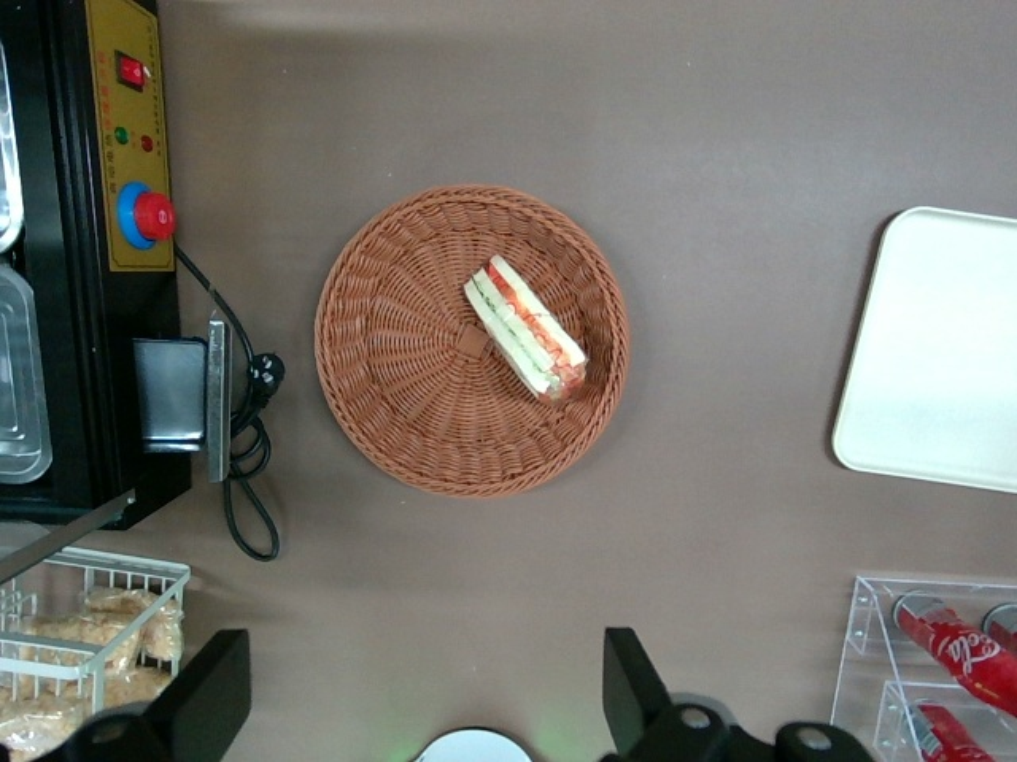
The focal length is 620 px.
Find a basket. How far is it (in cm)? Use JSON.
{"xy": [382, 365], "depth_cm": 61.4}
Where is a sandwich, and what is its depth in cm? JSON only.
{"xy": [526, 329], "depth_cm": 53.0}
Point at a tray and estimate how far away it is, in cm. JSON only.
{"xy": [938, 365], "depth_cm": 61.5}
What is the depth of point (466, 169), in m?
0.597
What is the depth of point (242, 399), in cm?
64.2
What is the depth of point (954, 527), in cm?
64.7
